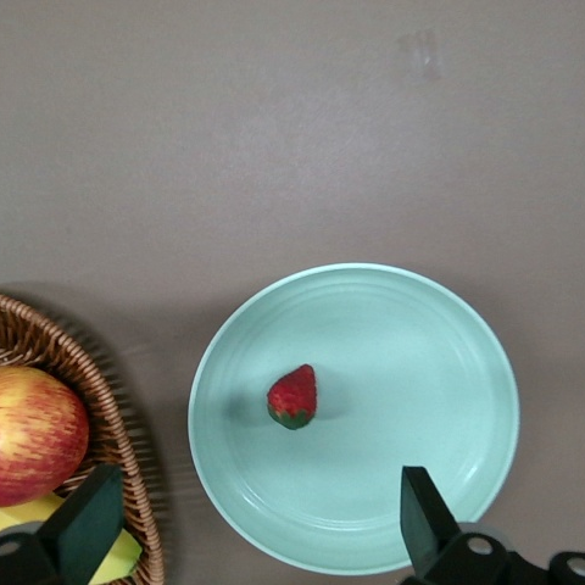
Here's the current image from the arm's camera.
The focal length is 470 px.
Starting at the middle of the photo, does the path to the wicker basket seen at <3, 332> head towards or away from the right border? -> away from
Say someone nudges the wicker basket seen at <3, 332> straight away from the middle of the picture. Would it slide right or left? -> left
